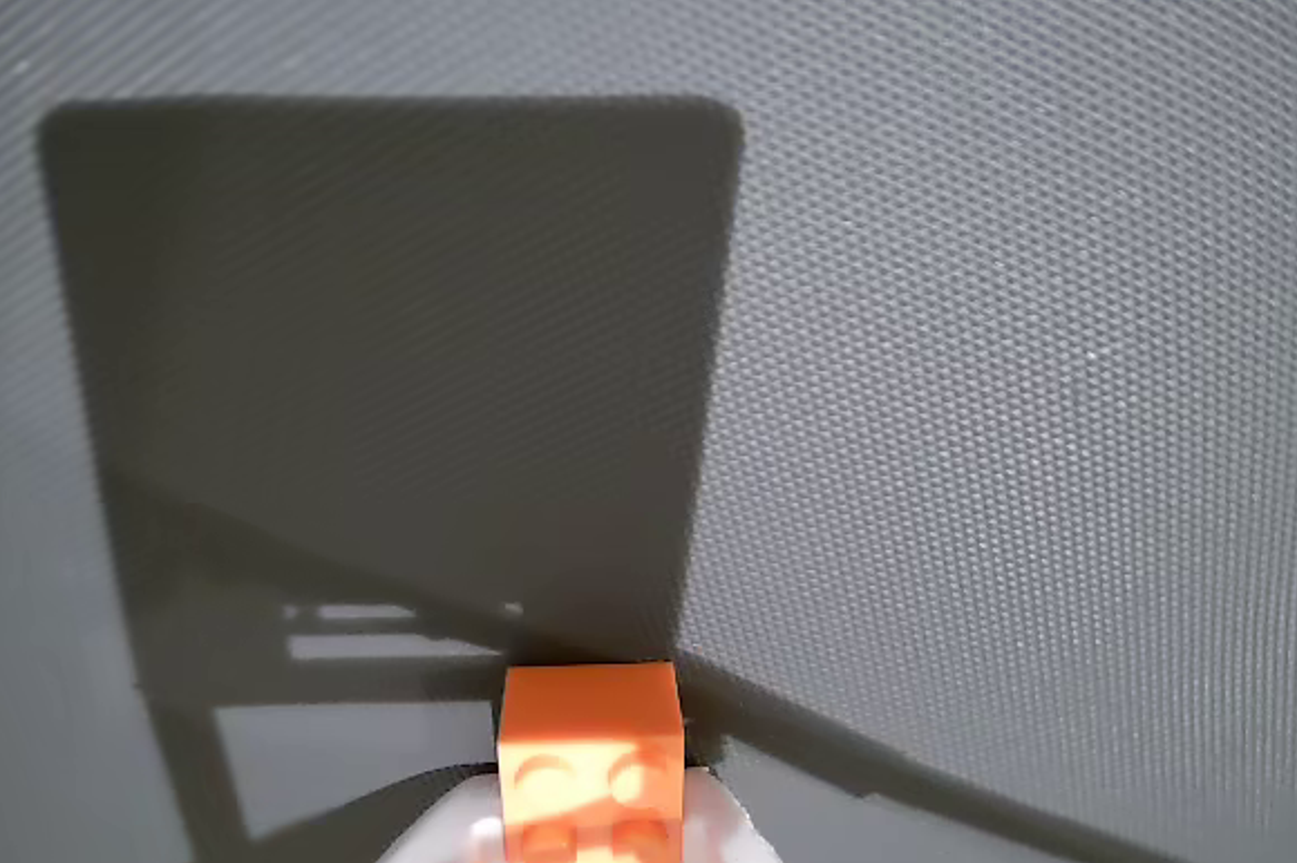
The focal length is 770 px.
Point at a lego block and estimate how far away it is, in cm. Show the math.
Location: (589, 848)
Edges: (504, 830), (681, 824)
Apparent size = √((681 − 504)² + (830 − 824)²) = 177 px
Physical size ≈ 1.9 cm
Depth = focal length × physical size / apparent size = 770 × 1.9 / 177 = 8.3 cm
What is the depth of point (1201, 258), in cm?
7.2
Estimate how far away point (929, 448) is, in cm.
7.8
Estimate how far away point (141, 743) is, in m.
0.10
